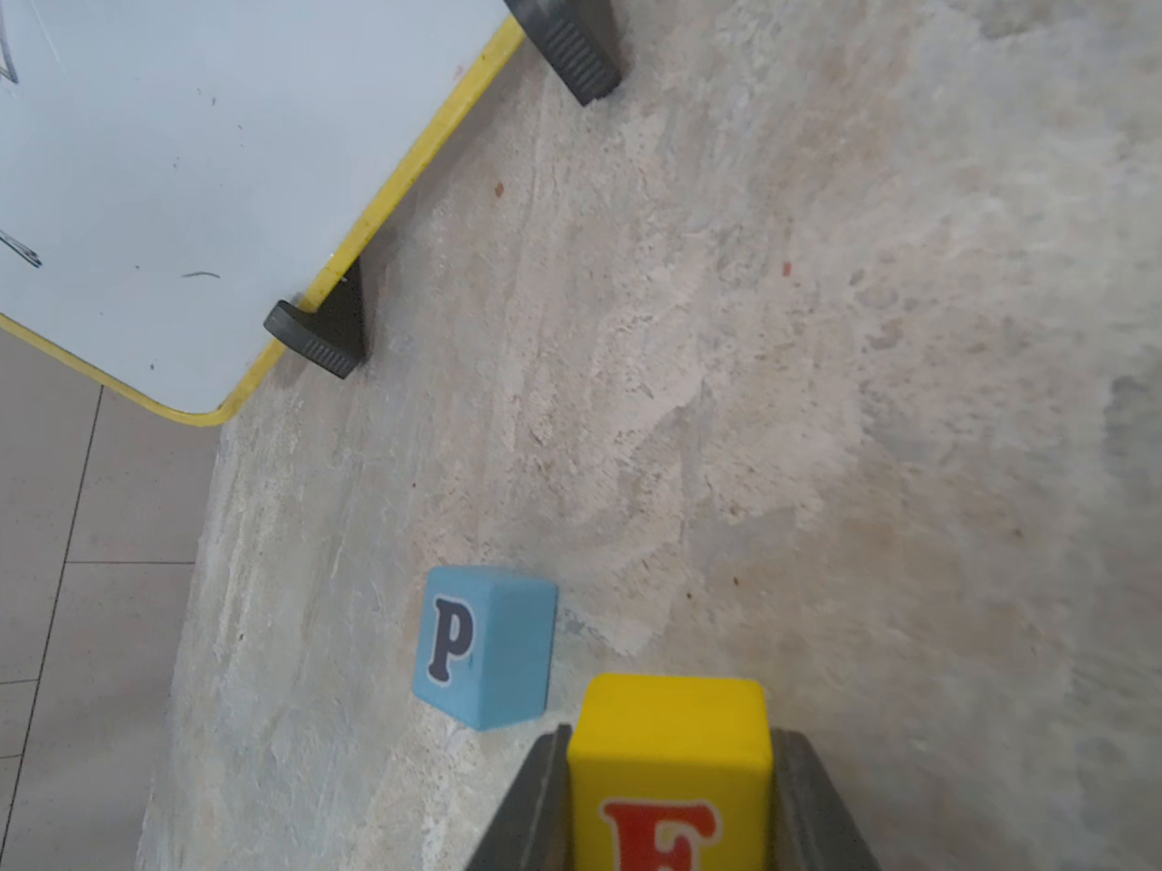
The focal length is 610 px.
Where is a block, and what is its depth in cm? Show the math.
Pixel: (671, 740)
Edge pixels: (572, 799), (770, 799)
Size in pixels = 770 - 572 = 198 px
True size ~ 2.5 cm
Distance = focal length * true size / size in pixels = 610 * 2.5 / 198 = 7.7 cm
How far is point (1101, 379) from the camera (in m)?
0.09
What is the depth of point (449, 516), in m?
0.19
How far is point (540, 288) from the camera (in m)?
0.18
